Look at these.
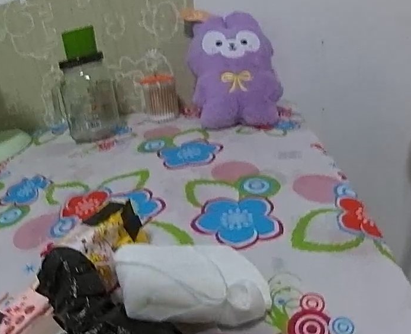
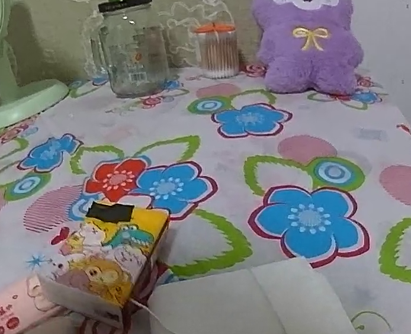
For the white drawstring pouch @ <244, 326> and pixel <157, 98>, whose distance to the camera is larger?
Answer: Pixel <157, 98>.
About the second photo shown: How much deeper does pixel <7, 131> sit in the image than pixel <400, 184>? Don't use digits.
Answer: Two hundred seventeen millimetres.
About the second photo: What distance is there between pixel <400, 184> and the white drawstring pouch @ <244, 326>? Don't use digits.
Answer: One hundred ninety-four millimetres.
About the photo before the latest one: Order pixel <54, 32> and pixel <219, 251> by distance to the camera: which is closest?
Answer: Pixel <219, 251>.
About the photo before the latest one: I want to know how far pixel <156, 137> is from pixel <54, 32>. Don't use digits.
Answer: Three hundred twenty-one millimetres.
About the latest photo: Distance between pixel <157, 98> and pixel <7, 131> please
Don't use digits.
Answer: Two hundred twenty-four millimetres.
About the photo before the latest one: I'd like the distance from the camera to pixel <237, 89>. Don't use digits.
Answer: Five hundred thirty-five millimetres.
